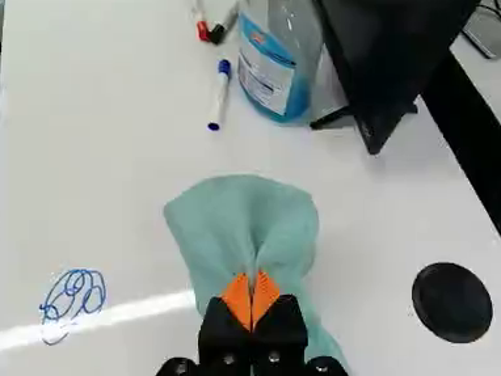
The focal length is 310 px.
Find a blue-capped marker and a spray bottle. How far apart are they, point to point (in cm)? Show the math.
Blue-capped marker: at (220, 97), depth ≈ 43.9 cm
Spray bottle: at (282, 30), depth ≈ 32.7 cm
Offset across the image ≈ 7.8 cm
Depth offset = 43.9 - 32.7 = 11.2 cm
Distance = √(offset across the image² + depth offset²) = √(7.8² + 11.2²) = 13.6 cm
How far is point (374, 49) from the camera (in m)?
0.325
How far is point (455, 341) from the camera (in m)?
0.338
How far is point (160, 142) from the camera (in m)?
0.426
